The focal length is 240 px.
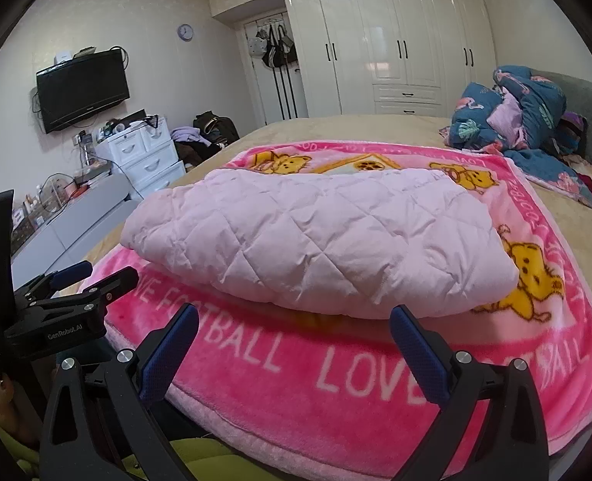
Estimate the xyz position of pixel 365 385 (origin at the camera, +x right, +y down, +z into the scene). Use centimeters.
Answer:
(6.9, 14.3, 19.3)

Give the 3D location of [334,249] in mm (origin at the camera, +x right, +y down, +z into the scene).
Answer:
(38, 9, 235)

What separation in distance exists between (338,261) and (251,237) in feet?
0.336

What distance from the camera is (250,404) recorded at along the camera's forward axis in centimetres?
19.2

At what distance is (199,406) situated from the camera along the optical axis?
0.628ft

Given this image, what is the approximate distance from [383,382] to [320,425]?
0.246 ft

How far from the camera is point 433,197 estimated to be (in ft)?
0.930

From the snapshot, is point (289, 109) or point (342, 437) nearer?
point (342, 437)

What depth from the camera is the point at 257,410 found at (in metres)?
0.186

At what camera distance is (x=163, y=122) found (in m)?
1.445

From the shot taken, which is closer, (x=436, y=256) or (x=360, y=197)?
(x=436, y=256)

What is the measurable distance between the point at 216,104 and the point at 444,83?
272.3 centimetres

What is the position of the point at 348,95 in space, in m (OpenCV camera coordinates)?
(0.605, -1.655, 2.284)

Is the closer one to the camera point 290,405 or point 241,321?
point 290,405

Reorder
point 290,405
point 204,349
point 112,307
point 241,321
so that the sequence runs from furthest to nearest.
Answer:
point 112,307 → point 241,321 → point 204,349 → point 290,405

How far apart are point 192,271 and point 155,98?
2.233 metres

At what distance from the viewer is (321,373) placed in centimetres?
21.4

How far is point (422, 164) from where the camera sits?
606 millimetres

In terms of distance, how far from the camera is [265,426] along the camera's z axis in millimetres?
174

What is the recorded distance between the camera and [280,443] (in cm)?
16.2

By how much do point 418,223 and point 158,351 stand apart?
0.270 m

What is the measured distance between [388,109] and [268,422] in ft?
9.413

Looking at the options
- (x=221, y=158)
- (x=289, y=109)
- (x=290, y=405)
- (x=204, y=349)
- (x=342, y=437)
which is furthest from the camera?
(x=289, y=109)
